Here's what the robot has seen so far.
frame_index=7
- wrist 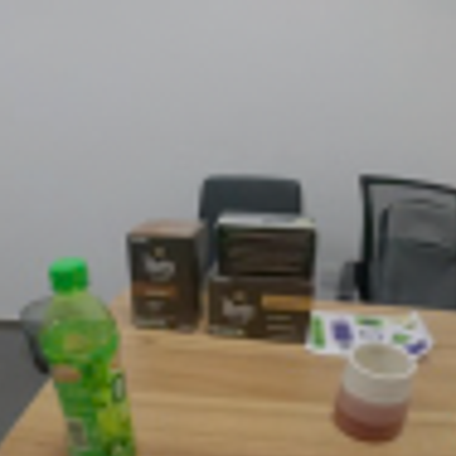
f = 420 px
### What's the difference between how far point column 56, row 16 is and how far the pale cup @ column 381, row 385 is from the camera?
~135cm

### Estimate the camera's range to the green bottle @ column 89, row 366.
~30cm

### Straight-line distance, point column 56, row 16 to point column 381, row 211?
~166cm

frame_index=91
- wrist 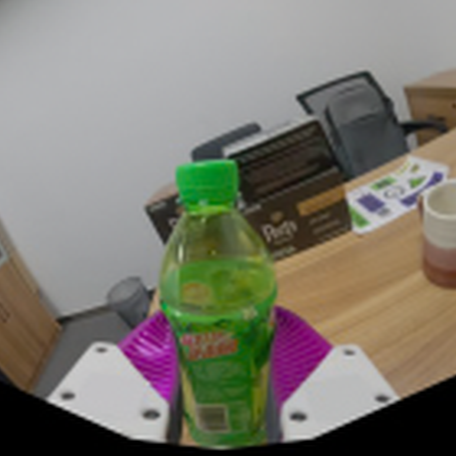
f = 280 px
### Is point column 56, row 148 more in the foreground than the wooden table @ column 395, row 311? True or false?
false

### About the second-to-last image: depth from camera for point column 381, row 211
~138cm

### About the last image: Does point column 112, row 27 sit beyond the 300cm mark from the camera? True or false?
false

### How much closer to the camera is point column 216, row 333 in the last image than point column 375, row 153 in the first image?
162cm

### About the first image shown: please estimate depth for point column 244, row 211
~155cm

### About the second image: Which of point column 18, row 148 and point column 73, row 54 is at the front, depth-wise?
point column 73, row 54

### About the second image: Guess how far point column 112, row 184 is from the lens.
~164cm

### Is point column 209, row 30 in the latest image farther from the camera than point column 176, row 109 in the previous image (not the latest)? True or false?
false

